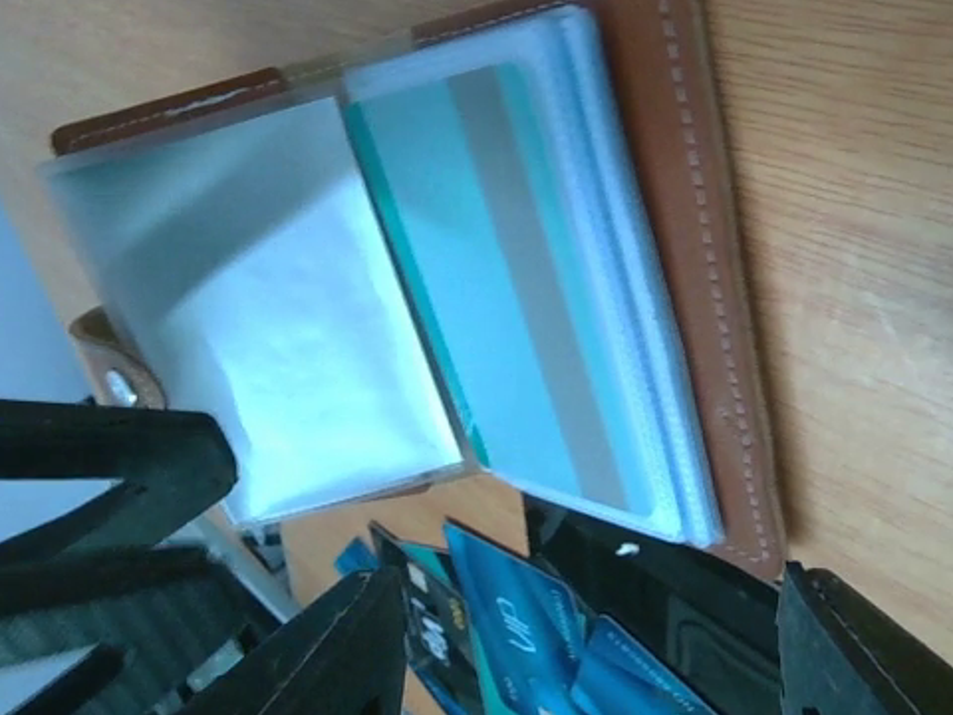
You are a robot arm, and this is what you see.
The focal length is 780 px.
Relative to my fingertips, how far to the side is the snap stud at <126, 388>, in inches?
left: 4.4 in
